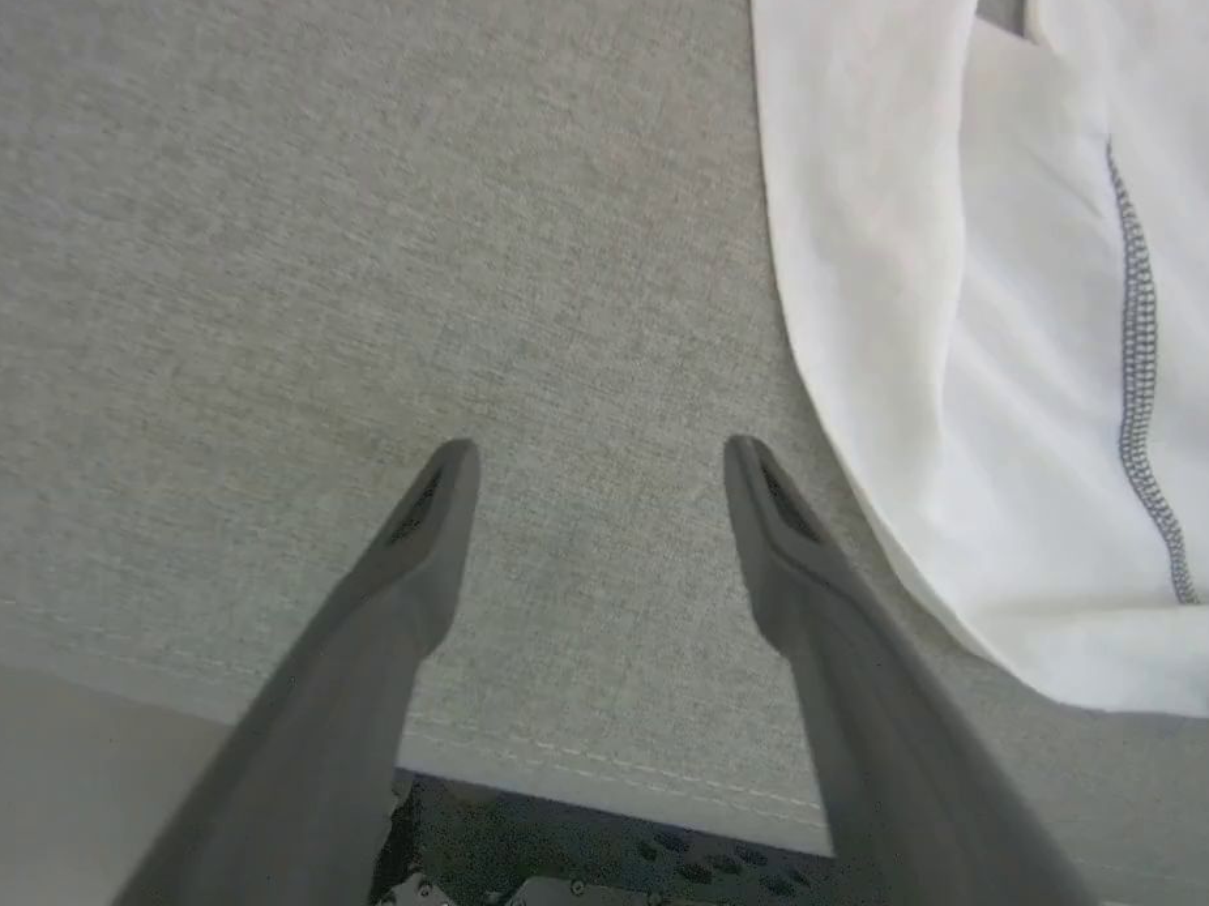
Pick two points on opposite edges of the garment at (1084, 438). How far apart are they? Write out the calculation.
Actual size ≈ 18.2 cm
Edges: (1084, 60), (1084, 705)
Apparent size = 705 − 60 = 645 px
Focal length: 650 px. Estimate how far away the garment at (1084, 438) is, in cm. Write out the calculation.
Distance from the camera = focal length × actual size ÷ apparent size = 650 × 18.2 ÷ 645 = 18.3 cm
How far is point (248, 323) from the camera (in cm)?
13.5
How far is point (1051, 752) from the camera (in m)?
0.189
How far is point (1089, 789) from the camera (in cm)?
19.2
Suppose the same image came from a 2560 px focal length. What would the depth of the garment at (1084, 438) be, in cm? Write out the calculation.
Distance from the camera = focal length × actual size ÷ apparent size = 2560 × 18.2 ÷ 645 = 72.2 cm
